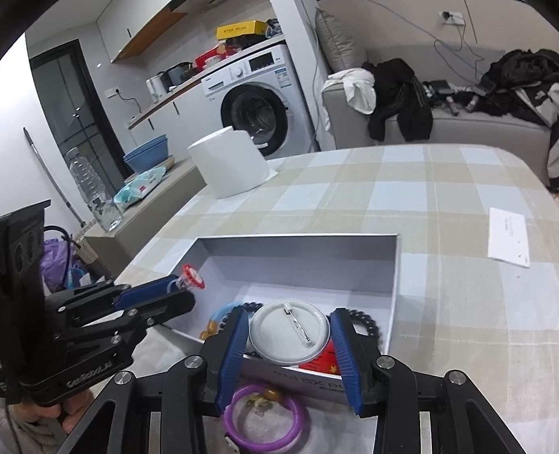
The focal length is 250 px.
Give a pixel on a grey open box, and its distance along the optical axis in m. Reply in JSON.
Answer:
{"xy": [300, 250], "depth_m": 0.186}

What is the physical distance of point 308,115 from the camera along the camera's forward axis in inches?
50.78

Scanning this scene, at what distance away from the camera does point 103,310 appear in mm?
154

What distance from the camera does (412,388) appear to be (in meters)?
0.053

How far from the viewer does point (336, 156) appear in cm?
46.3

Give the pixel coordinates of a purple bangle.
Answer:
[264,422]

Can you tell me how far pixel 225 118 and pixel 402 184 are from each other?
1367 millimetres

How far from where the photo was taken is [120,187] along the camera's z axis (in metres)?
2.004

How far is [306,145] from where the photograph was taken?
4.523 ft

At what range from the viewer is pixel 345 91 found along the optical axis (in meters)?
0.909

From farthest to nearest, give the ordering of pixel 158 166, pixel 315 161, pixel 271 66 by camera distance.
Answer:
pixel 271 66 → pixel 158 166 → pixel 315 161

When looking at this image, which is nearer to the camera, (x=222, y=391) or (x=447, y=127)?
(x=222, y=391)

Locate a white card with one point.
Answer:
(510,238)

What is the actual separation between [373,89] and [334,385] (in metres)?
1.121

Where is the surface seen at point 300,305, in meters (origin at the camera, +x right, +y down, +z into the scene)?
(0.011, 0.041, 0.125)

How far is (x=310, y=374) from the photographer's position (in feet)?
0.322

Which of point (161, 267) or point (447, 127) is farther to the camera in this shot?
point (447, 127)

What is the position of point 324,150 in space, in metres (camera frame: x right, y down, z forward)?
(0.255, -0.451, 1.379)

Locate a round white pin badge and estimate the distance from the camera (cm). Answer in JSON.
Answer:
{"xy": [290, 336], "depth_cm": 11.4}

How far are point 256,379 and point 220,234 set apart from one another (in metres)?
0.246

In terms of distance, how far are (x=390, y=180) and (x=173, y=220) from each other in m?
0.413
